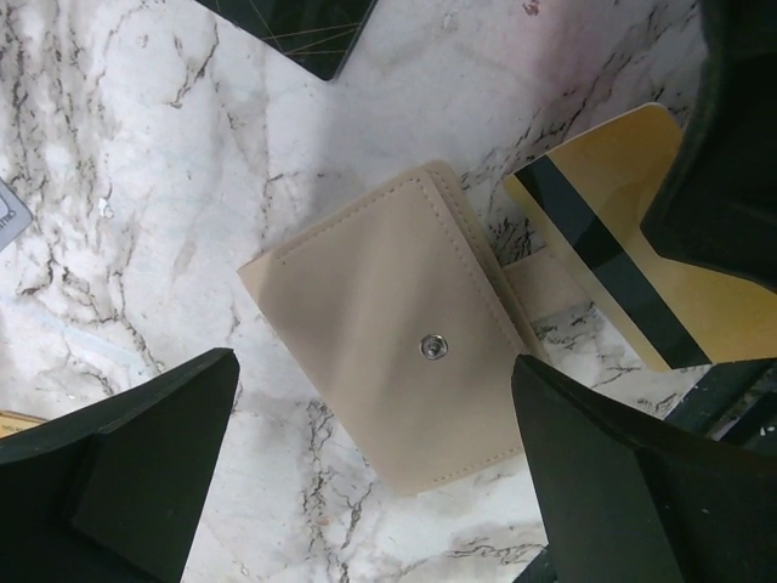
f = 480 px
To grasp the card holder located at x=390, y=300, the gripper must open about 7.5 cm.
Between the card holder located at x=390, y=300 and the pale silver card located at x=15, y=215, the nearer to the camera turns out to be the card holder.
In this image, the depth of the gold VIP card located at x=586, y=194 is roughly 12.9 cm.
